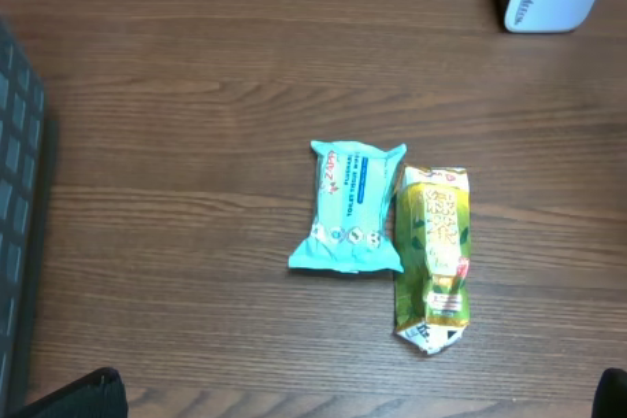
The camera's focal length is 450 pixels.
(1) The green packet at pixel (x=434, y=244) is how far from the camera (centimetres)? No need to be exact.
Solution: It's 32 centimetres away.
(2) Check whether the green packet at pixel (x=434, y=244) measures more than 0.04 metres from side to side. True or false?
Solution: true
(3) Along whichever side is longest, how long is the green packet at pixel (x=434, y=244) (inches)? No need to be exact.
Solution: Maybe 6 inches.
